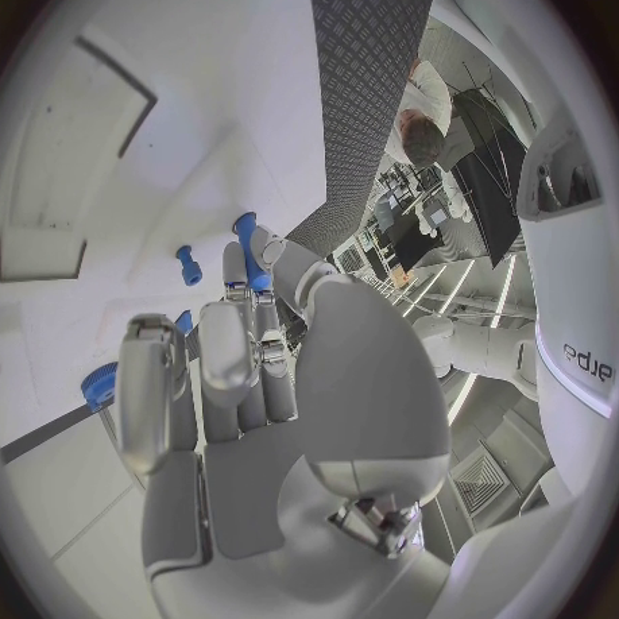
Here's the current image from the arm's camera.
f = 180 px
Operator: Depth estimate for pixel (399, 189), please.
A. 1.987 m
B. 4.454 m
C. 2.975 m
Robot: A.
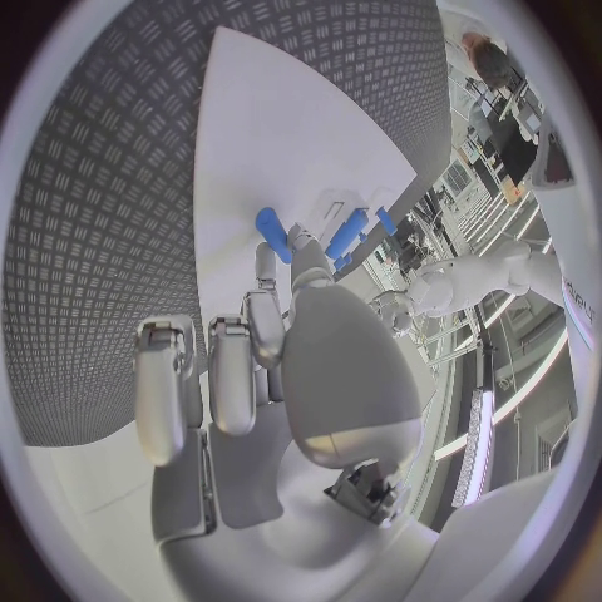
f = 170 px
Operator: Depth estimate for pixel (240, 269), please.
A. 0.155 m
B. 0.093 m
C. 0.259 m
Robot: A.
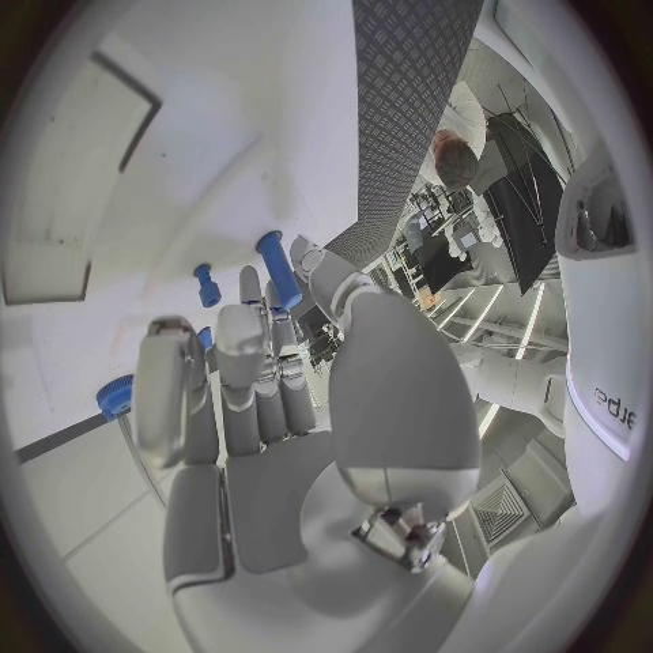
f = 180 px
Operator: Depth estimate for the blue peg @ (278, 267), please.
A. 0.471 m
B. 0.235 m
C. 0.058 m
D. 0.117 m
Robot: D.
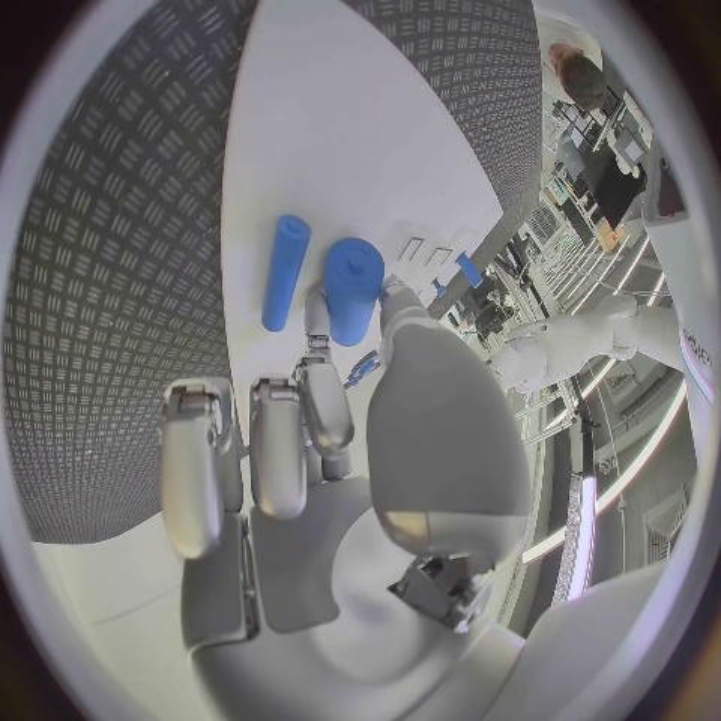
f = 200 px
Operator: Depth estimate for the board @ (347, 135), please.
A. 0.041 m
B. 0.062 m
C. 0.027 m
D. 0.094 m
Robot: B.
